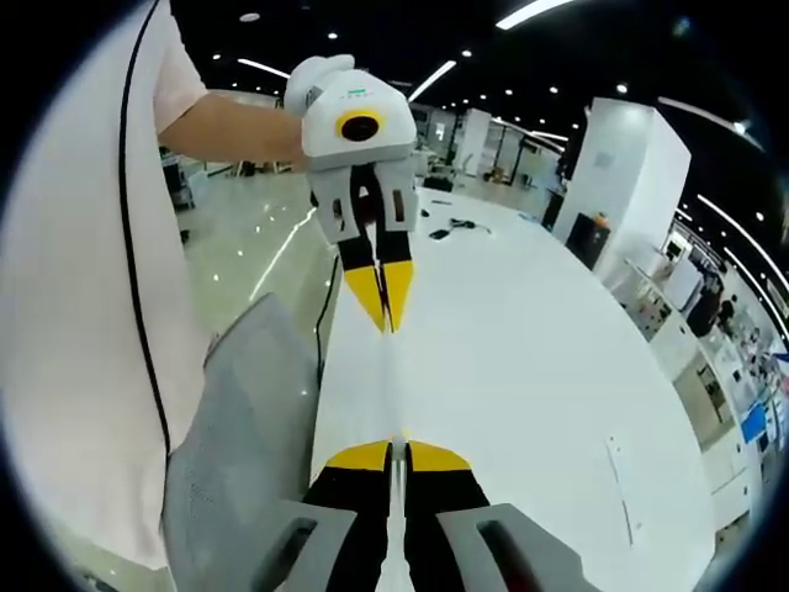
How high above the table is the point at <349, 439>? approx. 0 mm
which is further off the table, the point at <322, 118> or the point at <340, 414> the point at <322, 118>
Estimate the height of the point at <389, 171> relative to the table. approx. 338 mm
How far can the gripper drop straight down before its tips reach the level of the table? approx. 249 mm
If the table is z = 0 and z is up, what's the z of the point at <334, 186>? approx. 324 mm
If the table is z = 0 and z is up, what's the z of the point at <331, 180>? approx. 328 mm
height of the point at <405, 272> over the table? approx. 280 mm
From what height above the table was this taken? approx. 372 mm
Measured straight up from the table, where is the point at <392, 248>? approx. 292 mm
